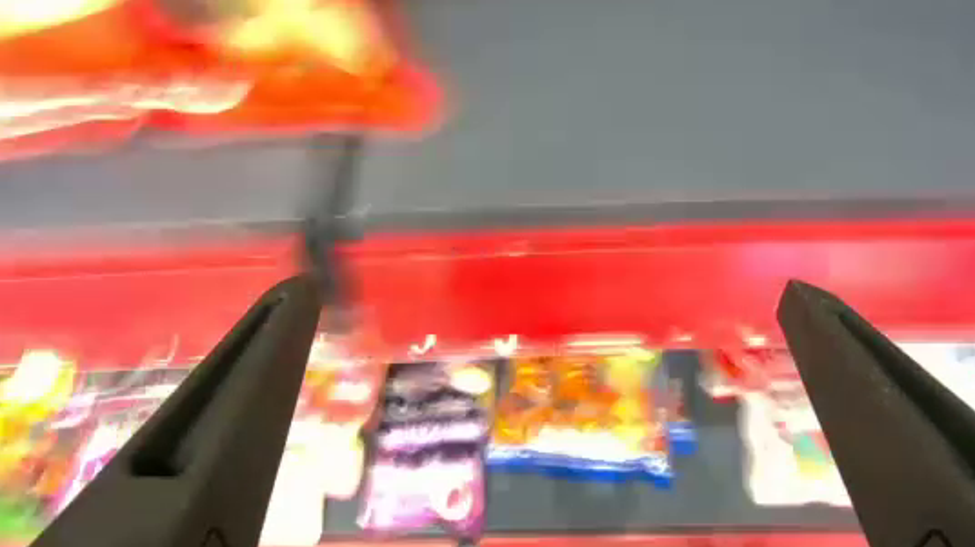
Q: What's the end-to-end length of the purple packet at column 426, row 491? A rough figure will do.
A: 0.10m
